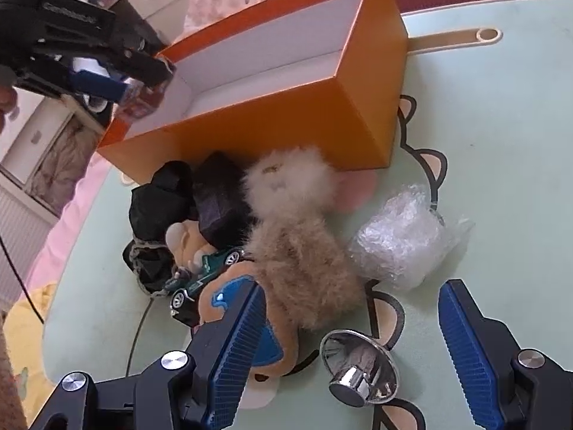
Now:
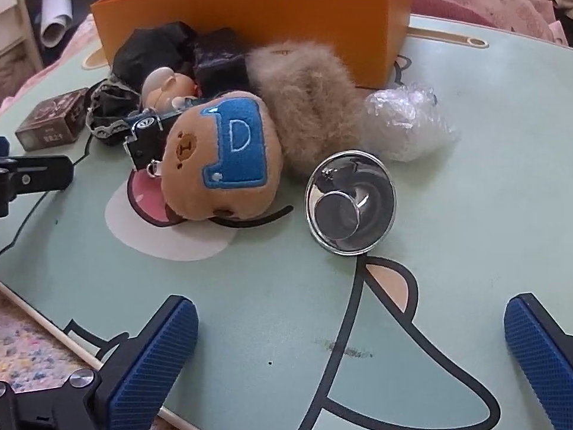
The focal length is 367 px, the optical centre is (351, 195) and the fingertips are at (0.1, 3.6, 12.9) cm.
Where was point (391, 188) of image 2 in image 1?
[390, 349]
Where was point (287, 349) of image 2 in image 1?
out of view
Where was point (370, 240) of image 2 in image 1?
[376, 397]
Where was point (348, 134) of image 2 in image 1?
[339, 297]
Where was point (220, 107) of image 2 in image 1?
[225, 293]
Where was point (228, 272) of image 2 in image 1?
[280, 418]
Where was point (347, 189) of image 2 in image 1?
[344, 366]
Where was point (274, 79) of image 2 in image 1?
[258, 253]
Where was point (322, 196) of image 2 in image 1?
[329, 378]
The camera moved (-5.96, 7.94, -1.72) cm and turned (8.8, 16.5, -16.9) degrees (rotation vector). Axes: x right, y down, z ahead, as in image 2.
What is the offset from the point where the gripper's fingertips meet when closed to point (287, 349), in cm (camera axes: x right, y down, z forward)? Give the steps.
Same point in image 1: out of view, so can't triangulate
Estimated depth ≈ 11.2 cm
Right of the camera ≈ -2.1 cm
Down from the camera ≈ 5.1 cm
Offset = (right, down, depth) - fingertips = (-2.1, 5.1, 11.2) - (0.1, 3.6, 12.9) = (-2.2, 1.5, -1.7) cm
Between the fingers? maybe
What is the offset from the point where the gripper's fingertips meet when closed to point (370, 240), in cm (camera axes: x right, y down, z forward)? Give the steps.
Same point in image 1: (376, 397)
Lens distortion: too large to triangulate
Estimated depth ≈ 13.0 cm
Right of the camera = (x - centre x) * depth / focal length = (370 - 351) * 13.0 / 367 = 0.7 cm
Down from the camera = (y - centre y) * depth / focal length = (240 - 195) * 13.0 / 367 = 1.6 cm
Offset = (right, down, depth) - fingertips = (0.7, 1.6, 13.0) - (0.1, 3.6, 12.9) = (0.6, -2.0, 0.1) cm
Between the fingers? no
